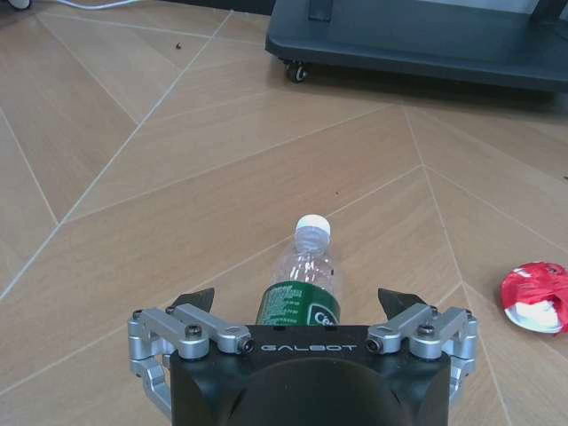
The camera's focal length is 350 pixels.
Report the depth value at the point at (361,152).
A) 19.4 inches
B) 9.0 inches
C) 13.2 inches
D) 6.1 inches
A)
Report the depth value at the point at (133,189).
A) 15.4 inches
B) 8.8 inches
A)
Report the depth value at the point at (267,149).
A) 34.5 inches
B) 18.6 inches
B)
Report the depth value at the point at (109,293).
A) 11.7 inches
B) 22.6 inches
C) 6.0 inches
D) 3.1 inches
A)
